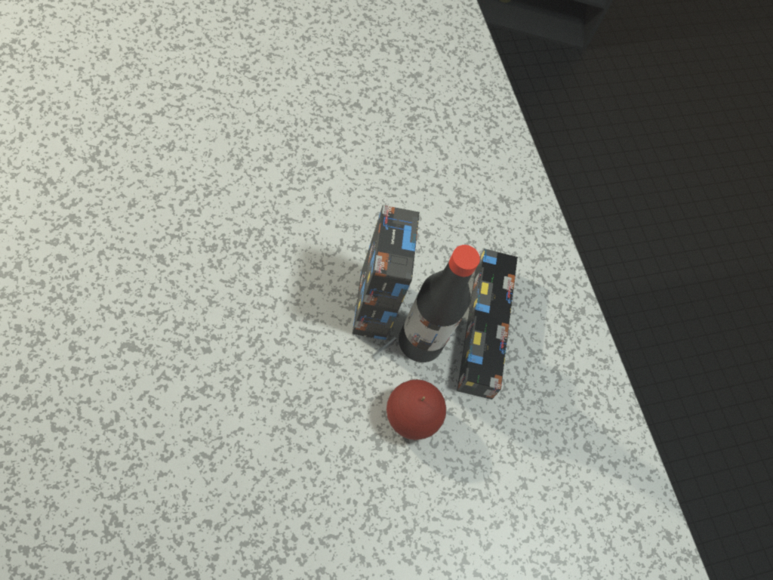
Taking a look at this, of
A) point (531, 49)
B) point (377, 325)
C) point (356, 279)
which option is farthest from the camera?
point (531, 49)

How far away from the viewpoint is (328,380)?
1071mm

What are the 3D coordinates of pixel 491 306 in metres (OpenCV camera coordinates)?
(0.136, 0.022, 1.111)

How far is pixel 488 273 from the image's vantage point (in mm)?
1133

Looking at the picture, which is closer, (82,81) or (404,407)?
(404,407)

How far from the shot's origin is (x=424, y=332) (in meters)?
1.03

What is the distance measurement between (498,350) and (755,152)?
178.6 cm

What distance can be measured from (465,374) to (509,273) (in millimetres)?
162

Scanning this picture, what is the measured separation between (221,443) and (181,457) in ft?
0.16

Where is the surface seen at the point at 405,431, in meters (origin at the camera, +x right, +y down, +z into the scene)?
(0.023, 0.168, 1.013)

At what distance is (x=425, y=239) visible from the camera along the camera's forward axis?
3.897 feet

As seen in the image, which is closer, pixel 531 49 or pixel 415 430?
pixel 415 430

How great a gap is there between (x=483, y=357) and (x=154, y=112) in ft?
1.88

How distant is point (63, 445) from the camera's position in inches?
38.56

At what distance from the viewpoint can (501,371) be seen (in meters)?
1.07

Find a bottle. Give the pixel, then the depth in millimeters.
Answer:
[438,307], 973 millimeters

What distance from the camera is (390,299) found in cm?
100.5

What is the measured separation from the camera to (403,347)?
1096 mm
